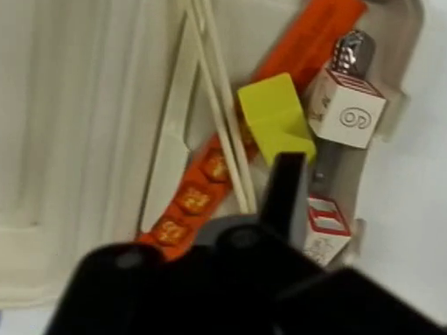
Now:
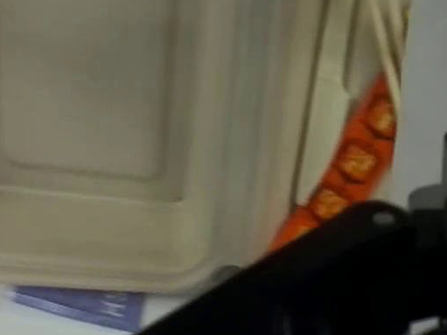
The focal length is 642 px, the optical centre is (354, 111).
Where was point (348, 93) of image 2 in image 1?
[188, 147]
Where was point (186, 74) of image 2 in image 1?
[44, 125]
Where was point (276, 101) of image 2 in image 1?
[125, 152]
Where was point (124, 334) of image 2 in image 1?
out of view
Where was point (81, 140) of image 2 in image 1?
out of view
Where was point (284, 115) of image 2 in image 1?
[132, 163]
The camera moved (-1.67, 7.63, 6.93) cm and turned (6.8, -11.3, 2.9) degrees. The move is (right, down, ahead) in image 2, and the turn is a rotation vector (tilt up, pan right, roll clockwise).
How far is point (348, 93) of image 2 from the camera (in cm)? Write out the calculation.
Match in image 1: (188, 147)
Lens distortion: small
Corrected for the turn = (188, 147) rotated by (-6.8, 11.3, -2.9) degrees = (321, 227)
Shift in y = 227 − 93 = 134 px
Pixels from centre = 227 − 111 = 116 px
Depth = (focal length × move down − pixels from centre × move ahead) ÷ shift = (642 × 7.63 − 116 × 6.93) ÷ 134 = (4898.46 − 803.88) ÷ 134 = 4094.58 ÷ 134 = 30.6 cm
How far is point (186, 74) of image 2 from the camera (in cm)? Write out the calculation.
Match in image 1: (44, 125)
Lens distortion: small
Corrected for the turn = (44, 125) rotated by (-6.8, 11.3, -2.9) degrees = (189, 210)
Shift in y = 210 − 74 = 136 px
Pixels from centre = 210 − 111 = 99 px
Depth = (focal length × move down − pixels from centre × move ahead) ÷ shift = (642 × 7.63 − 99 × 6.93) ÷ 136 = (4898.46 − 686.07) ÷ 136 = 4212.39 ÷ 136 = 31.0 cm
